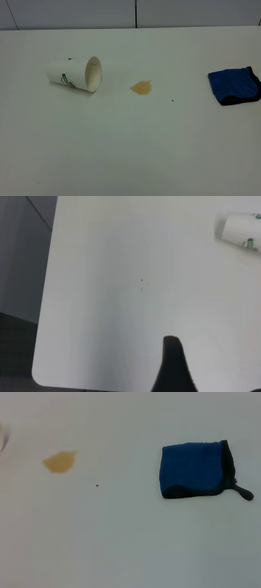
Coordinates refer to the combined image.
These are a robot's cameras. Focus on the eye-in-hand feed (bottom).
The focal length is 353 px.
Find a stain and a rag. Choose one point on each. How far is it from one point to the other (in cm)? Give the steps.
Stain: at (60, 460), depth: about 63.5 cm
Rag: at (194, 470), depth: about 59.2 cm
Gap in the image plane: about 23.8 cm
Depth gap = 63.5 - 59.2 = 4.3 cm
Straight-line distance = sqrt(gap in the image plane^2 + depth gap^2) = sqrt(23.8^2 + 4.3^2) = 24.2 cm
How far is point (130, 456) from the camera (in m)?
0.633
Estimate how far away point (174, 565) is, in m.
0.519
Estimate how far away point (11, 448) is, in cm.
65.6
